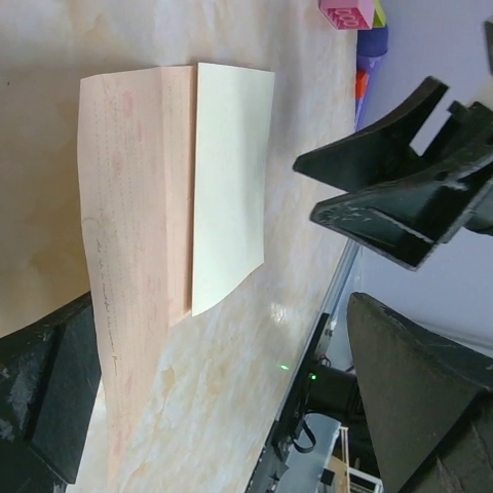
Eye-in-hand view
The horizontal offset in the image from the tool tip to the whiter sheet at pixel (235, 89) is 0.5 centimeters right.
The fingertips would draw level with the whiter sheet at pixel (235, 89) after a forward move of 15.5 centimeters.
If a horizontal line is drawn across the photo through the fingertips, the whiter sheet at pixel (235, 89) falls above it.
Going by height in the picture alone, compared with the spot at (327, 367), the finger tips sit higher.
